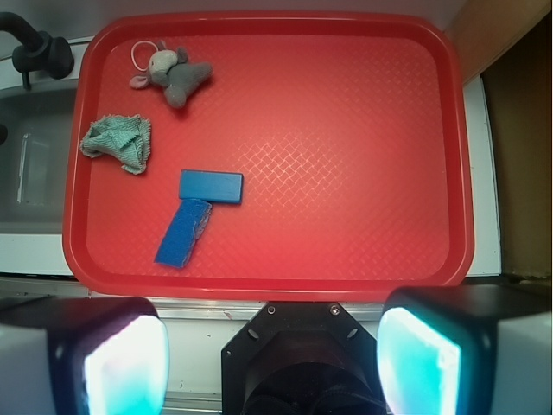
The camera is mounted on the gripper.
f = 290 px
### Would you say the surface at (218, 341) sits under 10 cm away from the camera? True or false?
False

### distance from camera to the surface at (73, 42)?
About 33 cm

### Distance of the surface at (248, 220) from the lens?
About 29 cm

### Please tell me the depth of the surface at (28, 253) as seen from the camera.
About 31 cm

### What distance is the surface at (164, 73) from the camera at?
About 29 cm

### Find the distance between the surface at (456, 161) and the camera.
About 28 cm

### What's the distance from my viewpoint to the surface at (77, 206)?
About 29 cm

